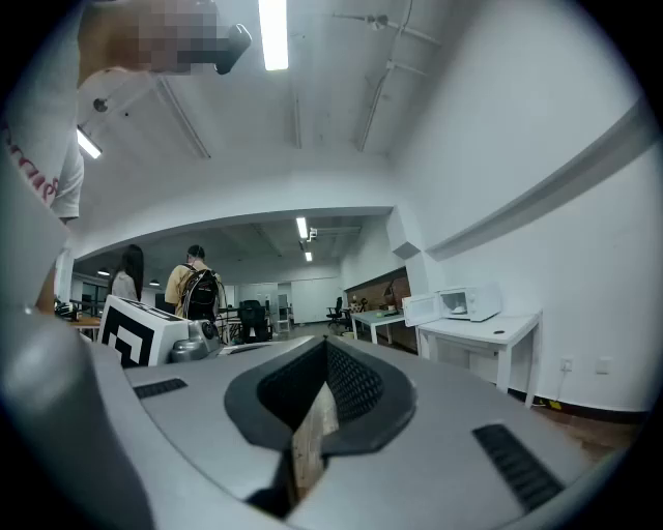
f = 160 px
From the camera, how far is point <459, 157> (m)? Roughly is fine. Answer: Approximately 0.97 m
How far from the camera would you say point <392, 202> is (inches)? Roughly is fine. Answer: Approximately 77 in
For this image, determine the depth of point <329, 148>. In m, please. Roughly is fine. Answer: Approximately 2.13 m
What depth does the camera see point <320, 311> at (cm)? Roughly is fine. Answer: Approximately 583 cm
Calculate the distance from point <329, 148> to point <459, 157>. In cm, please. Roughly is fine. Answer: Approximately 182 cm
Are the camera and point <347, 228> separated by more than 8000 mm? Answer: No
